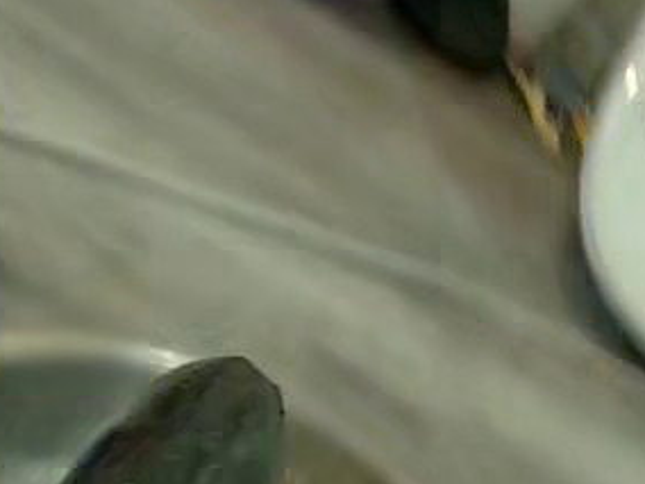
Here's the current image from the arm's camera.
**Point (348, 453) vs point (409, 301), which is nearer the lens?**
point (348, 453)

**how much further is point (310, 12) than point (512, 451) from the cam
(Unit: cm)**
approximately 19 cm

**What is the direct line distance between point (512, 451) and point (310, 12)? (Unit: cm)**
approximately 28 cm

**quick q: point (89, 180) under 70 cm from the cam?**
yes

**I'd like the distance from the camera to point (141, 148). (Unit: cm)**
approximately 32 cm

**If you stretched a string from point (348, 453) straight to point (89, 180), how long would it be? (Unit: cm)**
approximately 13 cm

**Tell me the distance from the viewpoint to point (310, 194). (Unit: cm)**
approximately 37 cm

